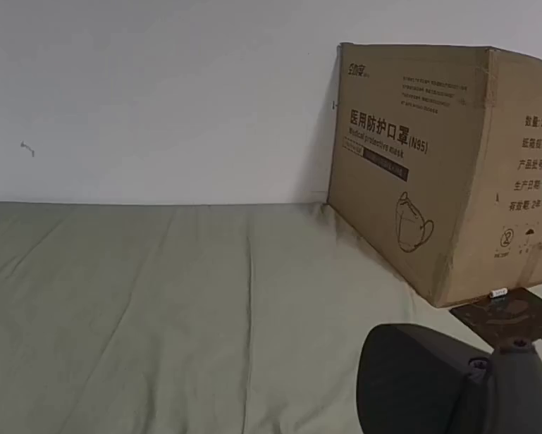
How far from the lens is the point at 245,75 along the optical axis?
1.087m

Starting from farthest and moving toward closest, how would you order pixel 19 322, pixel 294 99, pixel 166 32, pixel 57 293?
pixel 294 99 > pixel 166 32 > pixel 57 293 > pixel 19 322

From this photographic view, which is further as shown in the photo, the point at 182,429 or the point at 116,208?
the point at 116,208

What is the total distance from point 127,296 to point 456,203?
0.637 metres

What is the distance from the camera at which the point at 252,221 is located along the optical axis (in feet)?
3.590

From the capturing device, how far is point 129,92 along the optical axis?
3.298ft

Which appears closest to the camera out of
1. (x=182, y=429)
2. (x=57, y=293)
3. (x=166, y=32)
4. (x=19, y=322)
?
(x=182, y=429)

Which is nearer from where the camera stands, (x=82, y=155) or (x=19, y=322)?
(x=19, y=322)

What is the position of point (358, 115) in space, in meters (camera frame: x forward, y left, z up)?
(1.089, -0.250, 0.267)

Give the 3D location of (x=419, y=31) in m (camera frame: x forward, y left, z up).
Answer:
(1.193, -0.523, 0.567)

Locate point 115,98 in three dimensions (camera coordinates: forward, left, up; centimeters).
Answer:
(99.8, 41.8, 32.3)

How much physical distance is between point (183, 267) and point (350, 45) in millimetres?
771

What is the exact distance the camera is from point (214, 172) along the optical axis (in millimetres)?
1169

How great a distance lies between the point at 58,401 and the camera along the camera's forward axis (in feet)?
1.461

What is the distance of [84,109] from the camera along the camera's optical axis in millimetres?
982

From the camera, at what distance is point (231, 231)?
1018mm

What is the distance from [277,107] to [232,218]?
347 mm

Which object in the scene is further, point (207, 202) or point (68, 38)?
point (207, 202)

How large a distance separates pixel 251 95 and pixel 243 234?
40.3cm

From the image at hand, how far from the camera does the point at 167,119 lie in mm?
1066

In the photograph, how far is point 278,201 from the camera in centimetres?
126.9

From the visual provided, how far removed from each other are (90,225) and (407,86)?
0.832m

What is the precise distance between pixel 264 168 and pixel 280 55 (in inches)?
13.21
